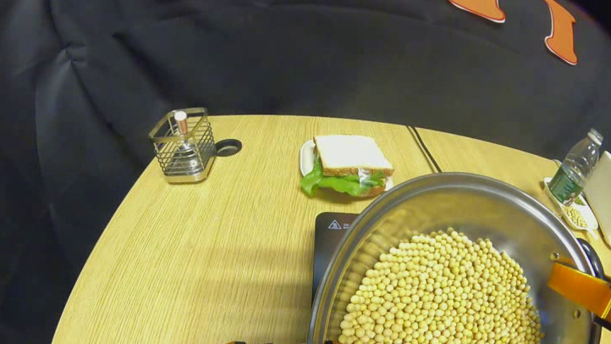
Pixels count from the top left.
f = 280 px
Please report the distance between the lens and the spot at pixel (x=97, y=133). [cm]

Somewhere near 53.4 cm.

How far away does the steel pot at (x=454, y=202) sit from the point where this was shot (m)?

0.238 m or so.

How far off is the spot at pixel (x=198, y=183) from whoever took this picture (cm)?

Its depth is about 46.5 cm.

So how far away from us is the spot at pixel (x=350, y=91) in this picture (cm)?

It's about 55.6 cm away.

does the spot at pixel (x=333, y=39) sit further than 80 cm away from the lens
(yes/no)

No.

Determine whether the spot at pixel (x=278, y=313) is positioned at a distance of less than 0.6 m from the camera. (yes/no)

Yes.

